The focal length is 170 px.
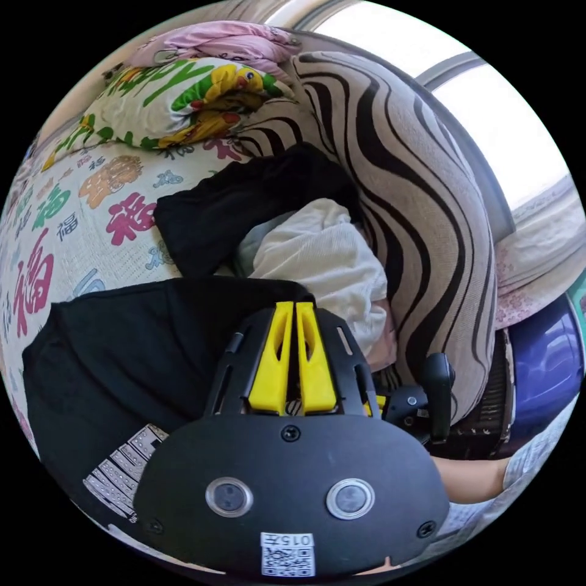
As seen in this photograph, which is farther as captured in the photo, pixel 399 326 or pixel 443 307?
pixel 399 326

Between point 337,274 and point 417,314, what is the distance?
6.83 inches

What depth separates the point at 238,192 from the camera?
0.284 meters

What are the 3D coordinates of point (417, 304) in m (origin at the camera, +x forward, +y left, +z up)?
(0.243, -0.200, -0.008)

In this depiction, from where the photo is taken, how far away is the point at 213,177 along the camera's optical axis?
30.6 centimetres

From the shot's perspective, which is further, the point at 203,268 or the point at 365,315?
the point at 203,268

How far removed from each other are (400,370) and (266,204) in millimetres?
426

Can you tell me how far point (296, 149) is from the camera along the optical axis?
0.868ft

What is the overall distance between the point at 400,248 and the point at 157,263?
420 mm

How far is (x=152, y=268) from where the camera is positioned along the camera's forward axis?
0.792 feet

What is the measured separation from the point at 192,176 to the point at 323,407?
1.750ft

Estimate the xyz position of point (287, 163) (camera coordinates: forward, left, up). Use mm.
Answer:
(270, 16, 263)

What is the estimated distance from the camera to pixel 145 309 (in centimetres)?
20.9

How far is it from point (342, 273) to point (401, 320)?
173 millimetres

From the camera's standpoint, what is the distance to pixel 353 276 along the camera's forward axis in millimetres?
195

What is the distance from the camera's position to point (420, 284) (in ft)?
0.752

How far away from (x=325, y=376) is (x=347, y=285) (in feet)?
0.459

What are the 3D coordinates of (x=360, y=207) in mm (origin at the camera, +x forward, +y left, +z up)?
(267, -114, 163)

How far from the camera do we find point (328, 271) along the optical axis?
19.7 centimetres

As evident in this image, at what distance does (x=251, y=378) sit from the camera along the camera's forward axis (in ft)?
0.228

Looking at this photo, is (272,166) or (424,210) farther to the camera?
(272,166)
